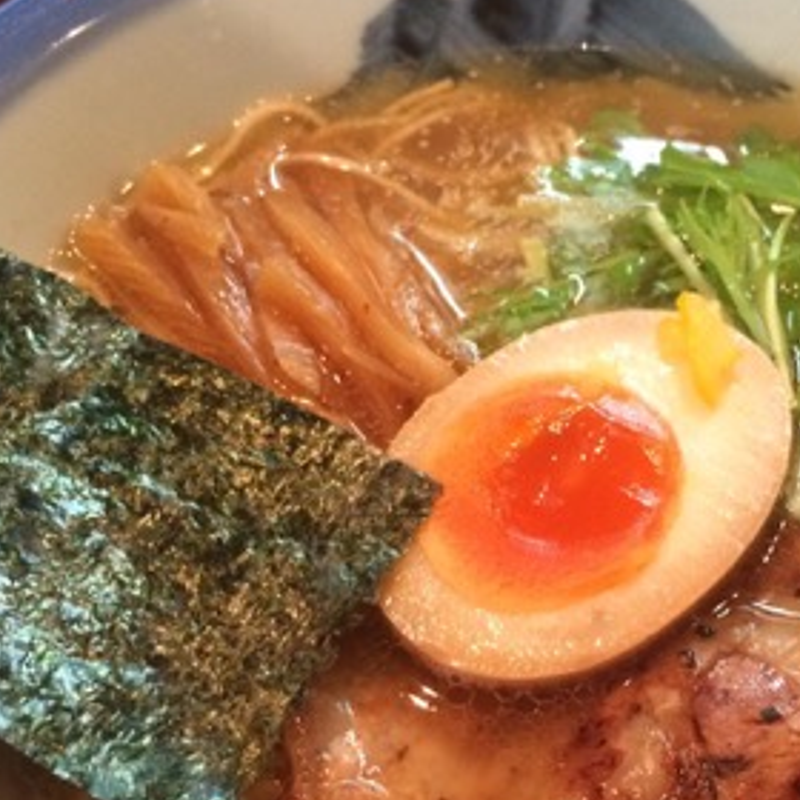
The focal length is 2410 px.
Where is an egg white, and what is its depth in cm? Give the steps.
Pixel: (687, 544)
Opposite edges: (424, 658), (770, 358)
Apparent size = sqrt((770 - 424)^2 + (658 - 358)^2) = 458 px
Actual size ≈ 5.4 cm
Distance = focal length * actual size / apparent size = 2410 * 5.4 / 458 = 28.4 cm
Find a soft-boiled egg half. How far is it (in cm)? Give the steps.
Pixel: (587, 490)
Opposite edges: (410, 644), (755, 344)
Apparent size = sqrt((755 - 410)^2 + (644 - 344)^2) = 457 px
Actual size ≈ 5.4 cm
Distance = focal length * actual size / apparent size = 2410 * 5.4 / 457 = 28.5 cm
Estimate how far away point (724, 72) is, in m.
0.34
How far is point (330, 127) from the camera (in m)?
0.34
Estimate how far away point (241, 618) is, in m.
0.26
